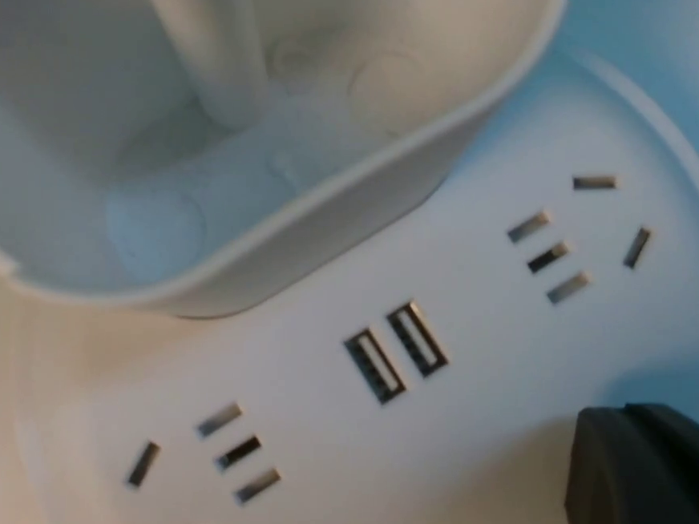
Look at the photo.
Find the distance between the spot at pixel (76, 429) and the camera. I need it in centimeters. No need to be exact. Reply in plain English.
Looks like 12 cm.
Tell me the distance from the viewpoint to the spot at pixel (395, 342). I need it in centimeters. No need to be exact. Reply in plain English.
Around 12 cm.
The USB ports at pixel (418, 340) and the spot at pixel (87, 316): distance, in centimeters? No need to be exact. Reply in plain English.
That's roughly 6 cm.
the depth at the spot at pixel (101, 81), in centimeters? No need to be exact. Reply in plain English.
Roughly 11 cm from the viewpoint.
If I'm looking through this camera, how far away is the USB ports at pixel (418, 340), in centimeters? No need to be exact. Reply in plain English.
Approximately 12 cm.
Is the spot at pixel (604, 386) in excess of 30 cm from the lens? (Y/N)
N
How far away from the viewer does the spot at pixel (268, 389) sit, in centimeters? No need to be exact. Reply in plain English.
I'd say 12 cm.
